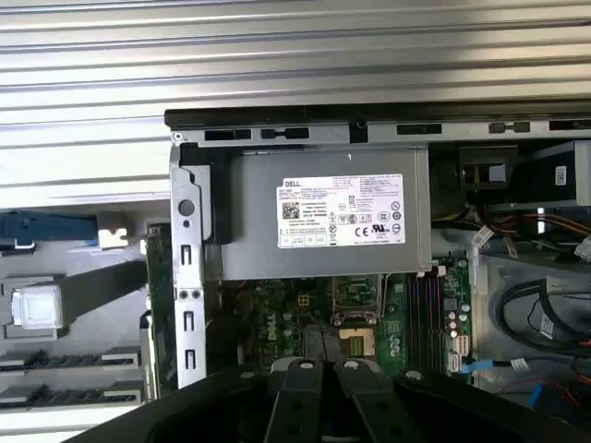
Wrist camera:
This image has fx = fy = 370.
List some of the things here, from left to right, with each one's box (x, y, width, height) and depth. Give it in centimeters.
1. blue plastic part: [0, 211, 98, 34]; 25.0 cm
2. green expansion card: [146, 223, 30, 174]; 31.4 cm
3. silver power supply unit: [222, 146, 208, 134]; 22.3 cm
4. black cable: [431, 220, 50, 11]; 36.4 cm
5. blue plastic part: [461, 359, 33, 15]; 35.5 cm
6. black cable: [494, 280, 97, 78]; 37.1 cm

